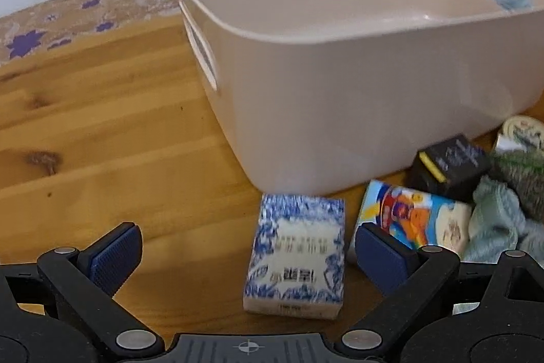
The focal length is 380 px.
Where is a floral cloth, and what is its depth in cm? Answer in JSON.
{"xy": [71, 26], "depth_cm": 45.7}
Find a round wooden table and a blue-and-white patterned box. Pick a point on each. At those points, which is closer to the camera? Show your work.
Round wooden table: at (71, 134), depth ≈ 29.7 cm
Blue-and-white patterned box: at (297, 262), depth ≈ 18.1 cm
Depths: 18.1 < 29.7
Answer: blue-and-white patterned box
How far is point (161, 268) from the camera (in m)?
0.207
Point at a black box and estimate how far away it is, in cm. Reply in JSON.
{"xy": [448, 162], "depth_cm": 20.7}
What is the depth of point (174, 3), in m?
0.471
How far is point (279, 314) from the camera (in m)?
0.177
